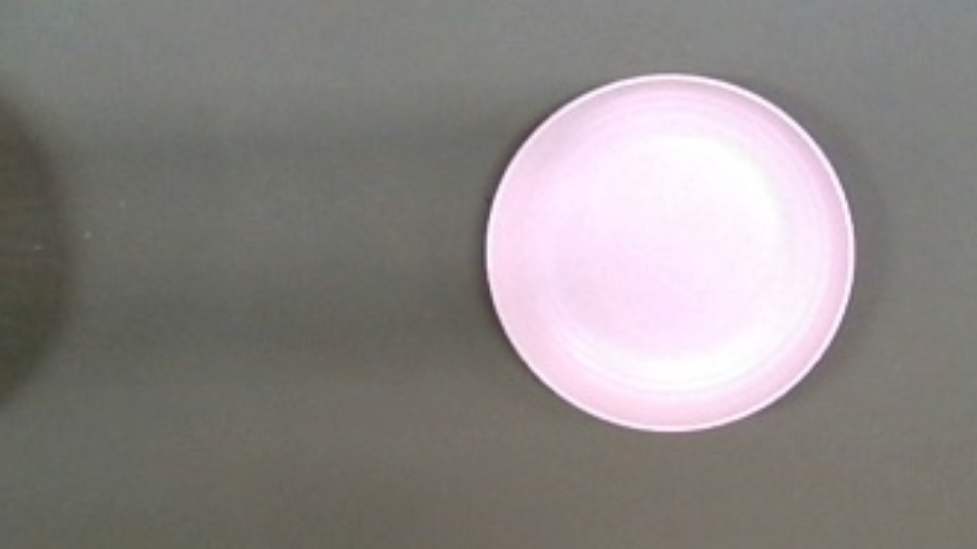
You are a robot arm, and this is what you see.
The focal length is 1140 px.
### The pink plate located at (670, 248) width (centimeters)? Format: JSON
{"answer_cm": 19.4}

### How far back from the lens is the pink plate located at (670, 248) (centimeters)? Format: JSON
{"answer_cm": 61.7}

